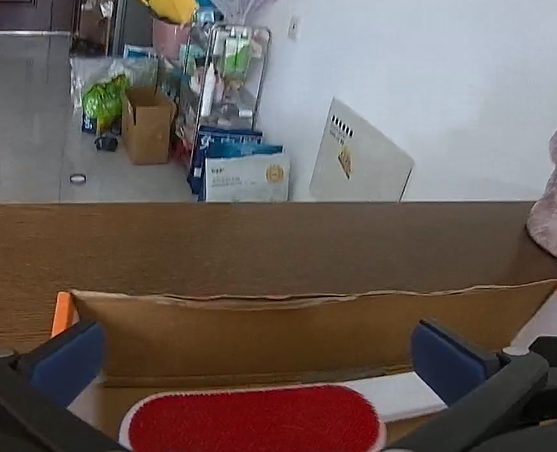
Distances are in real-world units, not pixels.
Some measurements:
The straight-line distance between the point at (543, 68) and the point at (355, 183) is 651 millimeters.
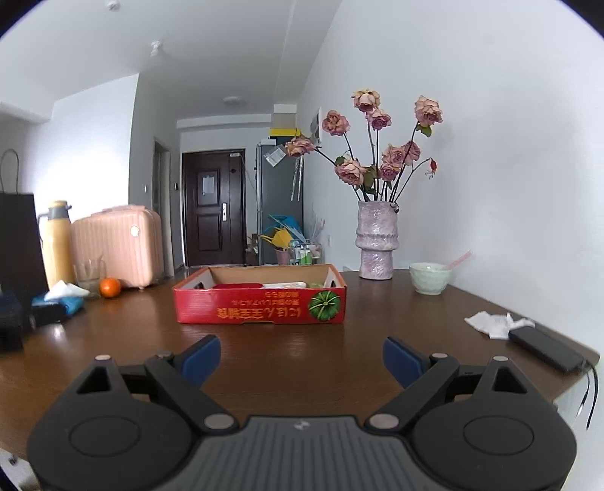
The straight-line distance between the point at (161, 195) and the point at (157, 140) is 936 millimeters.
